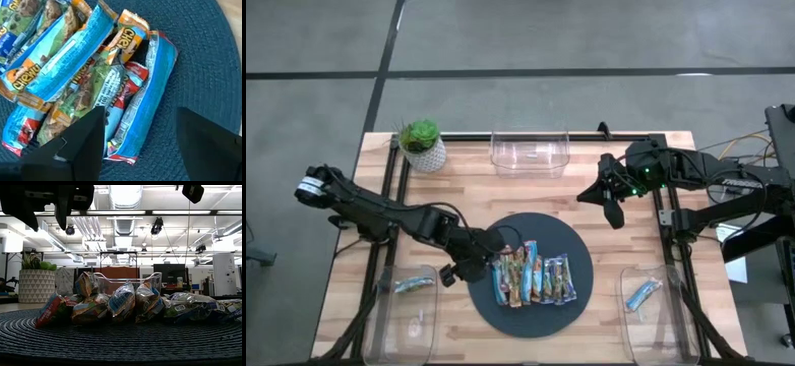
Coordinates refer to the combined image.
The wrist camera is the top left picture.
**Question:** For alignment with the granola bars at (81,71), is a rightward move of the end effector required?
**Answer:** no

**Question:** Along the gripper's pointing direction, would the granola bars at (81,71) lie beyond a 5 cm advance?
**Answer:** yes

